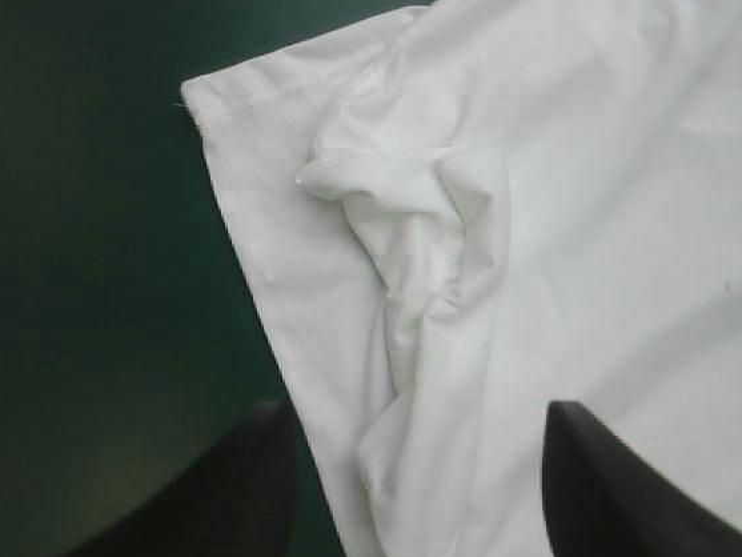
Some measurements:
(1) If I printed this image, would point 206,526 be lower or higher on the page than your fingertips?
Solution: lower
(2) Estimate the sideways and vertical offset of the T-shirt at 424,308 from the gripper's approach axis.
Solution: right by 3 millimeters; down by 49 millimeters
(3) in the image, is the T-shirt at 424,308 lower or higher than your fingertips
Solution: higher
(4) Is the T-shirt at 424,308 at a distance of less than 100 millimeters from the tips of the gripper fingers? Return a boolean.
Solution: false
